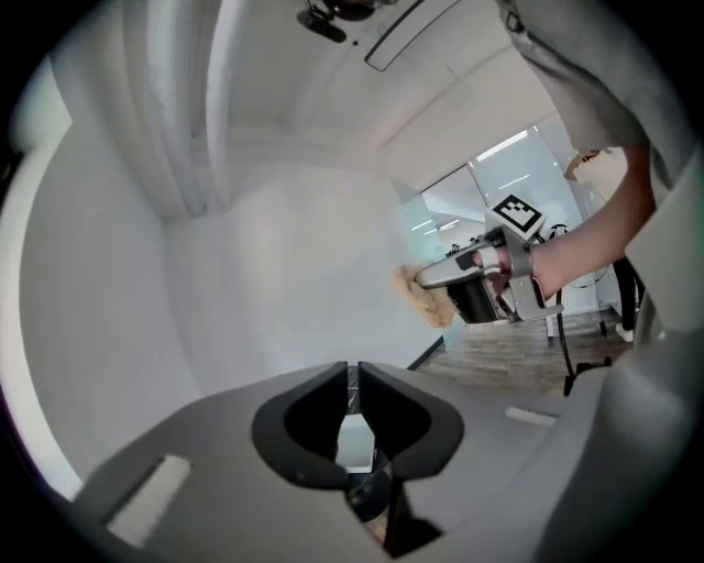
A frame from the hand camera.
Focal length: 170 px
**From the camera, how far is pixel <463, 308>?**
Around 19.2 centimetres

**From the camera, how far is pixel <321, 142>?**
Around 162.5 centimetres

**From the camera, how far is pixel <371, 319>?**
Around 145.6 centimetres

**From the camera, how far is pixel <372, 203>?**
Around 179.5 centimetres

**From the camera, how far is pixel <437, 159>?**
Around 190.3 centimetres

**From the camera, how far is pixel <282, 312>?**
Around 109.3 centimetres

